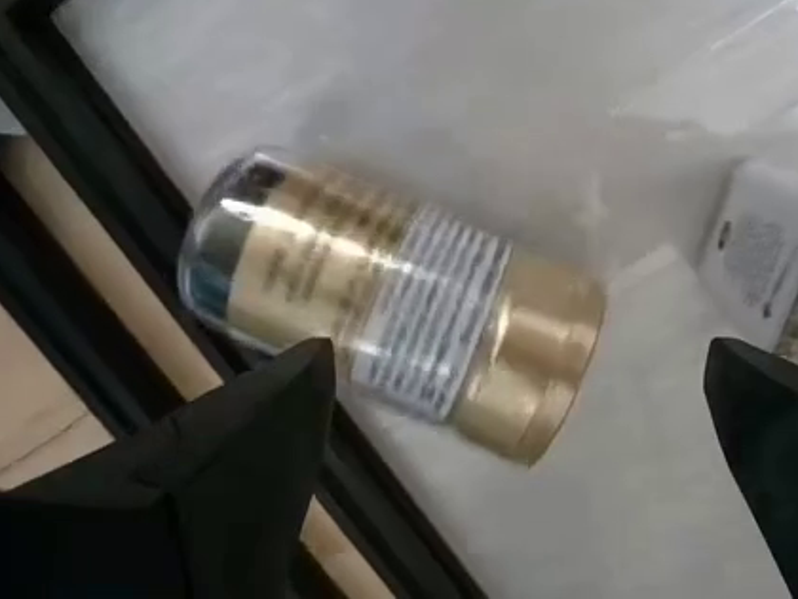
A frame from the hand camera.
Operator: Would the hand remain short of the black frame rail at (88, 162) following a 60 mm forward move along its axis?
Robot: yes
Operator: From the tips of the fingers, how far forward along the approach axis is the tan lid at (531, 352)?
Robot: The tan lid at (531, 352) is 0.046 m ahead.
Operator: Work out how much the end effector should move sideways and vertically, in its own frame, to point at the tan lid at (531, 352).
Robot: Go 0.005 m right and 0.021 m down.
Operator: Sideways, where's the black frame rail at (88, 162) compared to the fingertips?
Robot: From here, 0.141 m left.
